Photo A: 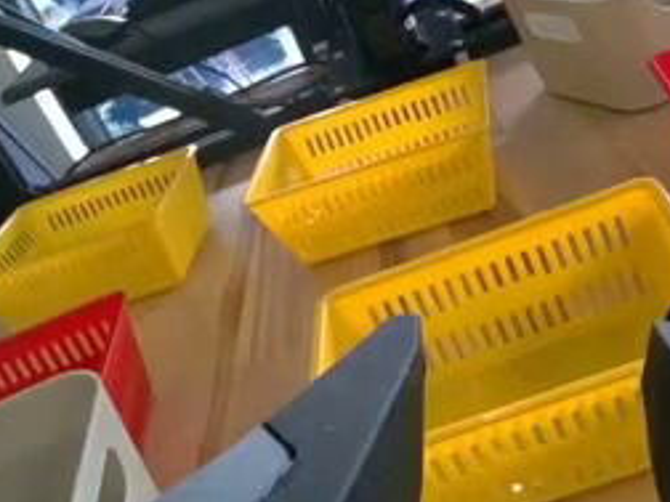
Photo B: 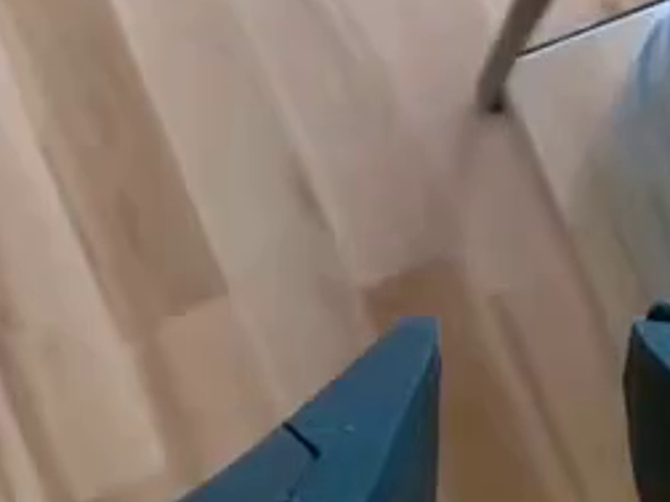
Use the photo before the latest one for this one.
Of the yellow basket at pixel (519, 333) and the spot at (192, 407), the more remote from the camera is the spot at (192, 407).
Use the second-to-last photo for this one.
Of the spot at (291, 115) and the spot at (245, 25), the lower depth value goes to the spot at (291, 115).
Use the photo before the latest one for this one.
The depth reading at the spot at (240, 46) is forty-five inches.
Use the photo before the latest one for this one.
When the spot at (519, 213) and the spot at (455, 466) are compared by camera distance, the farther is the spot at (519, 213).
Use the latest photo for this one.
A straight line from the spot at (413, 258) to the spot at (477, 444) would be three inches long.
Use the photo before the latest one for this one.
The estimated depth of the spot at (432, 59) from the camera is twenty-nine inches.
